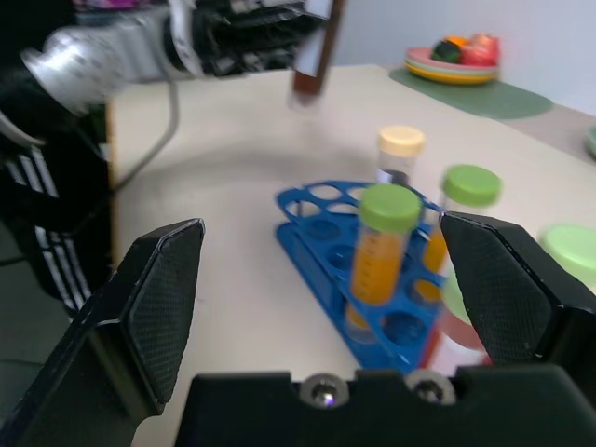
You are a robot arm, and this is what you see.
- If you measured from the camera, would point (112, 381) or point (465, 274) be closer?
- Point (112, 381) is the nearer one.
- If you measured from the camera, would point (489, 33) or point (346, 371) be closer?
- Point (346, 371) is the nearer one.
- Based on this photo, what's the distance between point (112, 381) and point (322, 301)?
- They're about 0.234 meters apart.
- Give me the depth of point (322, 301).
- It's 0.288 meters away.
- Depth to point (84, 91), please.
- I'd say 0.309 meters.
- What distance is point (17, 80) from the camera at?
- Approximately 0.289 meters.
